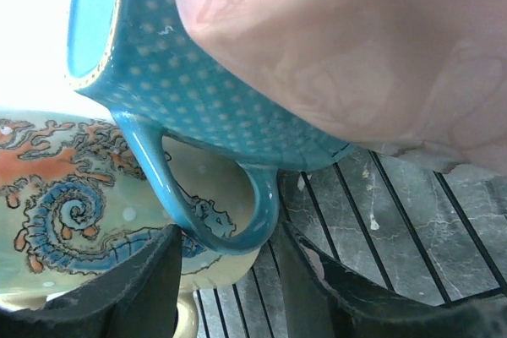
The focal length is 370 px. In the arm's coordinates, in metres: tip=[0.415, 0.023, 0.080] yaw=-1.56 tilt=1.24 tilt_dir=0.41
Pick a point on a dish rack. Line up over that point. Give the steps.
Dish rack: pixel (360, 194)
Going straight down, the gripper lands at: (229, 228)
Offset right in the image: about 0.023 m
Offset up in the image: about 0.017 m
Image right, in the arm's axes = (cos(yaw), sin(yaw)) = (cos(-1.56), sin(-1.56)) = (0.011, -1.000)
Image up, in the arm's axes = (-sin(yaw), cos(yaw)) = (1.000, 0.011)
Move = offset right * image right + offset up * image up = 0.023 * (0.011, -1.000) + 0.017 * (1.000, 0.011) = (0.017, -0.023) m
New position = tip + move = (0.415, 0.023) + (0.017, -0.023) = (0.432, 0.000) m
Length of the move = sqrt(0.017^2 + (-0.023)^2) = 0.029 m
Lined up before the move (within 0.02 m)? 0.029 >= 0.02, so no
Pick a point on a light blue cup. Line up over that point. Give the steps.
Light blue cup: pixel (141, 69)
Going straight down, the gripper lands at: (229, 228)
Offset right in the image: about 0.033 m, ignoring height (the point only appears left of the landing spot because of the viewpoint)
Offset up in the image: about 0.038 m
Image right, in the arm's axes = (cos(yaw), sin(yaw)) = (cos(-1.56), sin(-1.56)) = (0.011, -1.000)
Image up, in the arm's axes = (-sin(yaw), cos(yaw)) = (1.000, 0.011)
Move = offset right * image right + offset up * image up = 0.033 * (0.011, -1.000) + 0.038 * (1.000, 0.011) = (0.038, -0.033) m
New position = tip + move = (0.415, 0.023) + (0.038, -0.033) = (0.453, -0.010) m
Length of the move = sqrt(0.038^2 + (-0.033)^2) = 0.050 m
Lined up before the move (within 0.02 m)? 0.050 >= 0.02, so no
